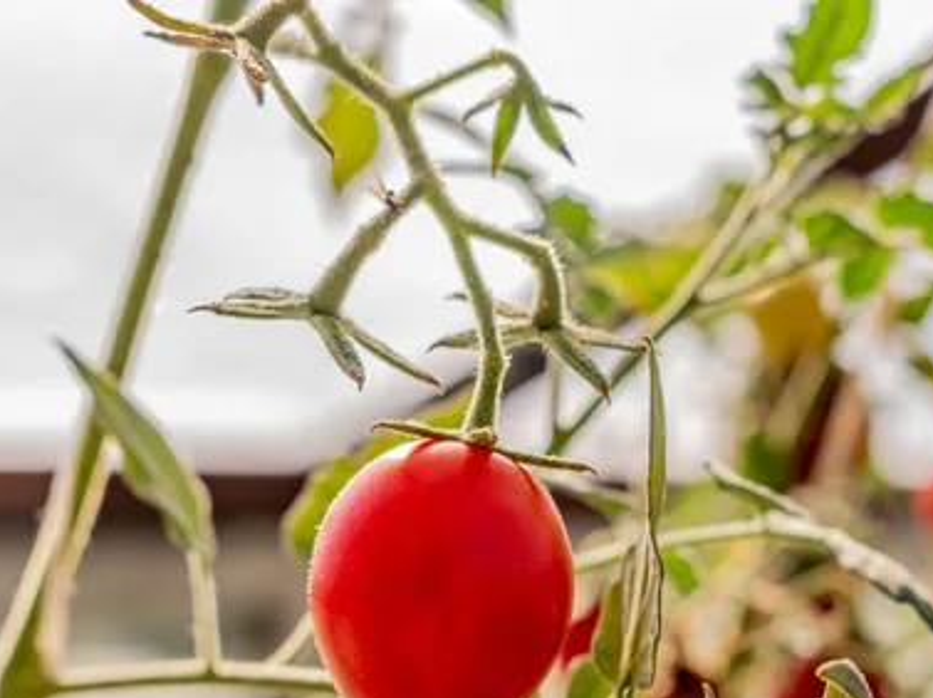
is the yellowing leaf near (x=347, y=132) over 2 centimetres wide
no
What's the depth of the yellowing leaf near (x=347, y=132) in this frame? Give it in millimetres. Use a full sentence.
The yellowing leaf near (x=347, y=132) sits 407 millimetres from the camera.
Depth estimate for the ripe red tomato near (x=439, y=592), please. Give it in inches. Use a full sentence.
The ripe red tomato near (x=439, y=592) has a depth from the camera of 10.8 inches.
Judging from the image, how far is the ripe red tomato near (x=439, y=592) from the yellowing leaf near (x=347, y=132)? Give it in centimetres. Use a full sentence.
The direct distance between the ripe red tomato near (x=439, y=592) and the yellowing leaf near (x=347, y=132) works out to 15.5 centimetres.
